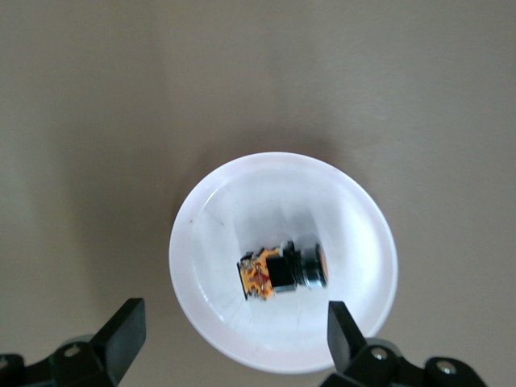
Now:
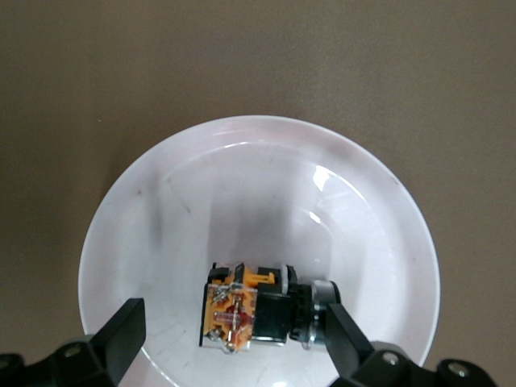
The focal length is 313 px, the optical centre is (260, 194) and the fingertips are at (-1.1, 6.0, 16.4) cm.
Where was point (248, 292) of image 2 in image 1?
[262, 261]
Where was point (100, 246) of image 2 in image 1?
[178, 259]
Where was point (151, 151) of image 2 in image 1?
[190, 195]
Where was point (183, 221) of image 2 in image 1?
[221, 231]
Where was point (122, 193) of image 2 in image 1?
[181, 224]
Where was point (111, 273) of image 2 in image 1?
[190, 274]
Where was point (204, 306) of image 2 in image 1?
[240, 276]
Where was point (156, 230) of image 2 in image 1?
[207, 241]
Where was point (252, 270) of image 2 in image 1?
[268, 248]
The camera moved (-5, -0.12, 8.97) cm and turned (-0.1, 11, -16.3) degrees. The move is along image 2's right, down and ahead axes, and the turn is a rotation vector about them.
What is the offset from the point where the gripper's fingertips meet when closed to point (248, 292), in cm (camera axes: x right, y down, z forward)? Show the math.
In image 1: (262, 261)
Lens distortion: small
Without the rotation = (262, 261) rotated by (0.1, -11, 16.3) degrees = (183, 251)
Shift in x = 183 − 248 = -65 px
Pixels from centre = 183 − 260 = -77 px
Depth = (focal length × move right − pixels from centre × move ahead) / shift = (313 × (-5) − (-77) × 8.97) / (-65) = (-1565 − (-690.69)) / (-65) = -874.31 / (-65) = 13.5 cm
Right of the camera = (x − centre x) × depth / focal length = (248 − 260) × 13.5 / 313 = -0.5 cm
Down from the camera = (y − centre y) × depth / focal length = (292 − 194) × 13.5 / 313 = 4.2 cm
From the fingertips = (right, down, depth) − fingertips = (-0.5, 4.2, 13.5) − (-1.1, 6.0, 16.4) = (0.6, -1.8, -2.9) cm
Is that point where the fingertips would close? no
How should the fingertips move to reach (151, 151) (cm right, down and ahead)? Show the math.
In image 1: (190, 195)
Lens distortion: small
Without the rotation = (190, 195) rotated by (0.1, -11, 16.3) degrees = (127, 165)
Shift in x = 127 − 151 = -24 px
Pixels from centre = 127 − 260 = -133 px
Depth = (focal length × move right − pixels from centre × move ahead) / shift = (313 × (-5) − (-133) × 8.97) / (-24) = (-1565 − (-1193.01)) / (-24) = -371.99 / (-24) = 15.5 cm
Right of the camera = (x − centre x) × depth / focal length = (151 − 260) × 15.5 / 313 = -5.4 cm
Down from the camera = (y − centre y) × depth / focal length = (151 − 194) × 15.5 / 313 = -2.1 cm
From the fingertips = (right, down, depth) − fingertips = (-5.4, -2.1, 15.5) − (-1.1, 6.0, 16.4) = (-4.3, -8.1, -0.9) cm
Is that point where the fingertips would close? no
